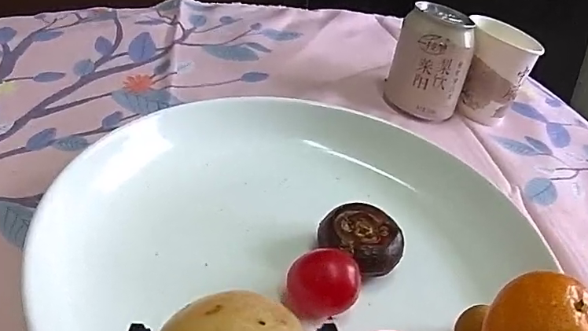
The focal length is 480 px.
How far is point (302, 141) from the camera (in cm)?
29.7
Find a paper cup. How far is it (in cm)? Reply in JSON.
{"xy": [506, 54], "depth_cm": 33.7}
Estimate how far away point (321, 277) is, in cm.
19.7
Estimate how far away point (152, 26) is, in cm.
43.5
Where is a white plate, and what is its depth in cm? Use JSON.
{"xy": [196, 200], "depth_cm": 25.6}
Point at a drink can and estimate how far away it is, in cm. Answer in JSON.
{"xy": [432, 57], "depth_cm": 34.2}
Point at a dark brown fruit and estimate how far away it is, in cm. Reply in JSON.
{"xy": [358, 228], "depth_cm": 22.3}
